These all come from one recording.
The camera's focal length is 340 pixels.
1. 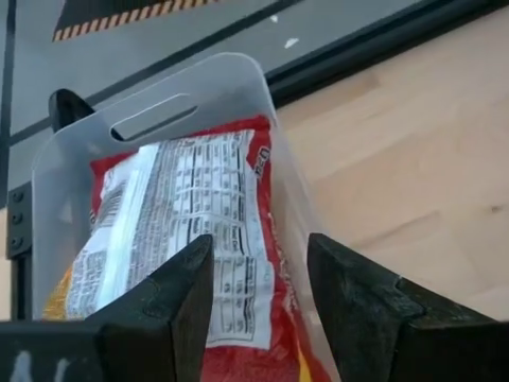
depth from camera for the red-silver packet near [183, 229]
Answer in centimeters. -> 14.8
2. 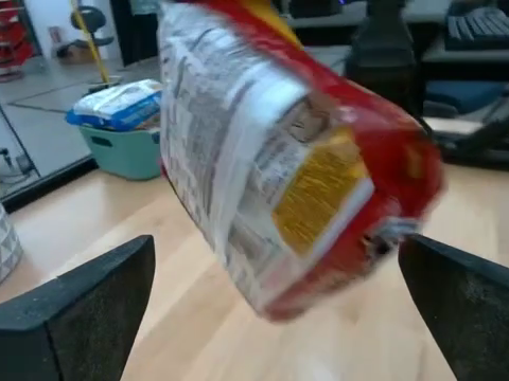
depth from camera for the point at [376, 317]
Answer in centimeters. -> 26.6
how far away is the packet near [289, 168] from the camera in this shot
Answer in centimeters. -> 8.5
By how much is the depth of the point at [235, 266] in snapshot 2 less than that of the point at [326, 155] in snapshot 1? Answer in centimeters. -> 11.8
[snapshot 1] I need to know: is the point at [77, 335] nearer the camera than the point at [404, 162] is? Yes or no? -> Yes.
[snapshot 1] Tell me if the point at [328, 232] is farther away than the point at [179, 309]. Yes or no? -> Yes.
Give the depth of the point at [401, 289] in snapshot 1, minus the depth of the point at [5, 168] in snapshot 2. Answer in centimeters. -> -252.9
